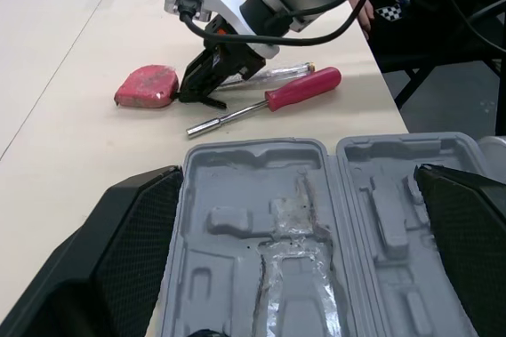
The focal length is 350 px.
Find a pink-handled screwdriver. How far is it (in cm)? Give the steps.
Position in the image: (322, 81)
Edges: (188, 134), (340, 74)
Size in pixels = sqrt((340 - 188)^2 + (134 - 74)^2) = 163 px
Real size: about 17.3 cm
Depth = focal length * real size / size in pixels = 350 * 17.3 / 163 = 37.1 cm
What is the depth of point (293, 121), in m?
0.35
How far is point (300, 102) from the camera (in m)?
0.37
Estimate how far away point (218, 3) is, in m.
0.31
